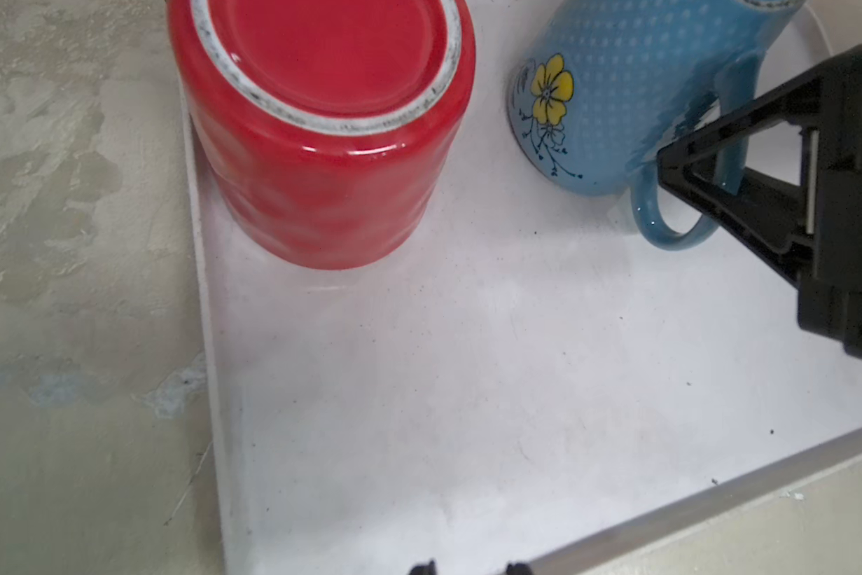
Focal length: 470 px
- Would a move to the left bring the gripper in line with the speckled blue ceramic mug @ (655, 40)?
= nope
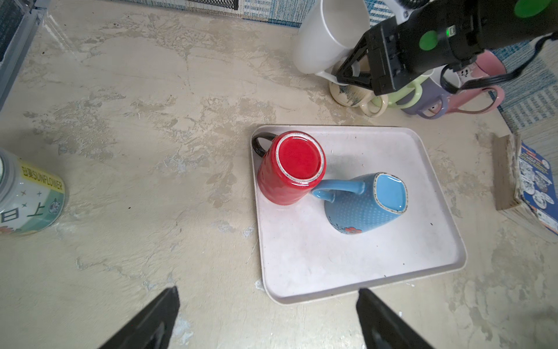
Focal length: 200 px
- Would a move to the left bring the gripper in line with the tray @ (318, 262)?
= nope
